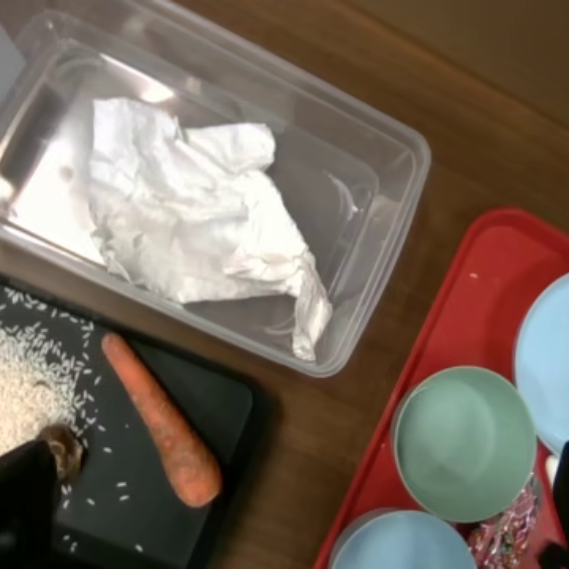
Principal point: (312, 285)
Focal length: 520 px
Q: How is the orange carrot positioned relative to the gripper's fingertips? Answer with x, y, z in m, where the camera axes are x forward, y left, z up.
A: (0.281, 0.089, -0.097)
